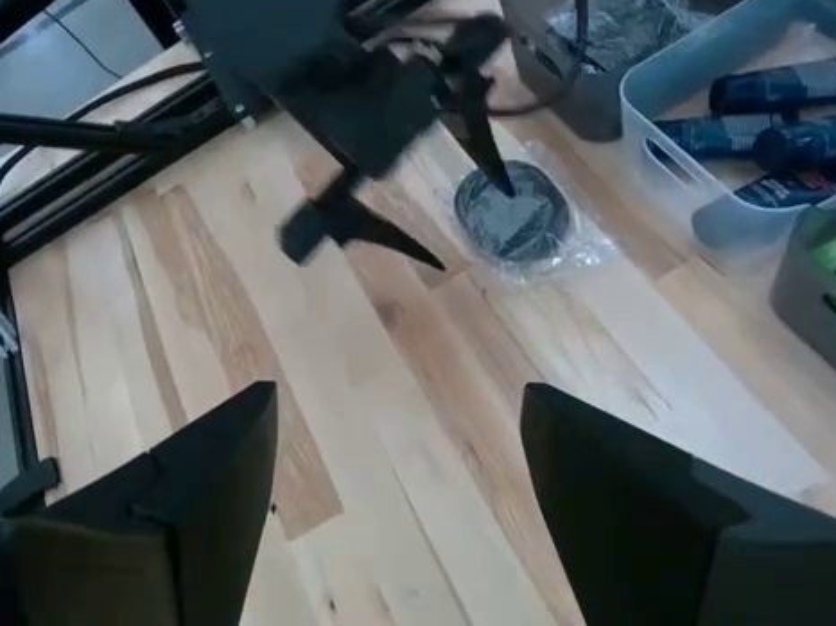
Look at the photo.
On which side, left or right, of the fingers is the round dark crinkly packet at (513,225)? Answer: right
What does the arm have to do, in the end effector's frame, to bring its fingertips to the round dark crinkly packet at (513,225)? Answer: right: 0.121 m, then down: 0.043 m, then forward: 0.352 m
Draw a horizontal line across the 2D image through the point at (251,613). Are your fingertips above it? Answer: yes
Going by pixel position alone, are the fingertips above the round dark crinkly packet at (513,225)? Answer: no
